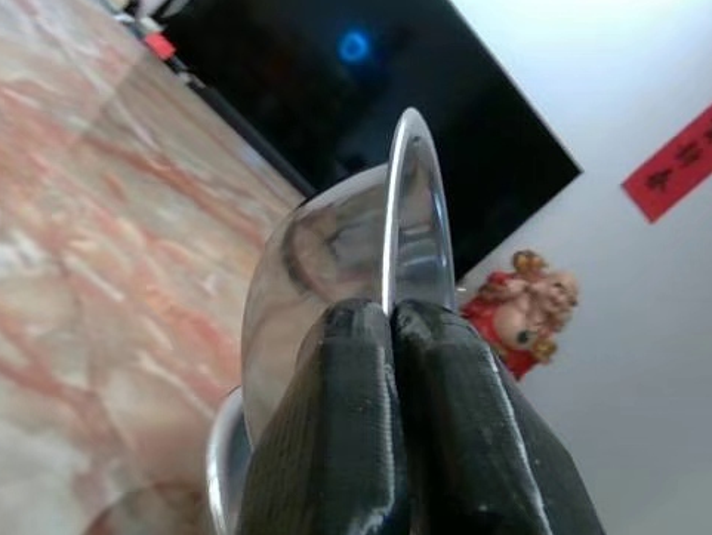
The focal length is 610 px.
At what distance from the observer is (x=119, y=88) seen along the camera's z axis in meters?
0.59

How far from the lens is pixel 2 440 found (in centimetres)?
19.0

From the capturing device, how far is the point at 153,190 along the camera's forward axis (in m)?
0.46

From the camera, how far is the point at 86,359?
0.832ft

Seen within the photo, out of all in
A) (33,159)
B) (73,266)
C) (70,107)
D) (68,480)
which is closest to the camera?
(68,480)

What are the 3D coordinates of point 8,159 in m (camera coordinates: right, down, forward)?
(-0.190, -0.059, 0.326)

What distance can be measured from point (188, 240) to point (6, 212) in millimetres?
160

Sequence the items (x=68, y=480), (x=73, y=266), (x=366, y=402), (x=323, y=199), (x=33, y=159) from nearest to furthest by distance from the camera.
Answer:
(x=366, y=402) → (x=323, y=199) → (x=68, y=480) → (x=73, y=266) → (x=33, y=159)

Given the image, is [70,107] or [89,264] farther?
[70,107]

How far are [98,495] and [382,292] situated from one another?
150 millimetres

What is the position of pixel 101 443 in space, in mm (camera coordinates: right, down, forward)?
(-96, 67, 223)

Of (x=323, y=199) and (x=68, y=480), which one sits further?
(x=68, y=480)

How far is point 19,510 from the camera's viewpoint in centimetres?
17.6

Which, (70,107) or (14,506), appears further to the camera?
(70,107)

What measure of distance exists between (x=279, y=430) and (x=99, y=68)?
2.041 ft

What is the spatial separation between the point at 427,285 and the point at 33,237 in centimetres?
19.7

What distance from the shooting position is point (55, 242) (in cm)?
30.1

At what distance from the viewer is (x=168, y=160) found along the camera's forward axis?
1.789ft

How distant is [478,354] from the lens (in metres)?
0.07

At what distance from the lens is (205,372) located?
1.054 feet

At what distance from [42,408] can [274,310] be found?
4.99 inches

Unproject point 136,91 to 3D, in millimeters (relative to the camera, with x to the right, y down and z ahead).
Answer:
(-235, -188, 645)

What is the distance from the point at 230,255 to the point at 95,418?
10.45 inches
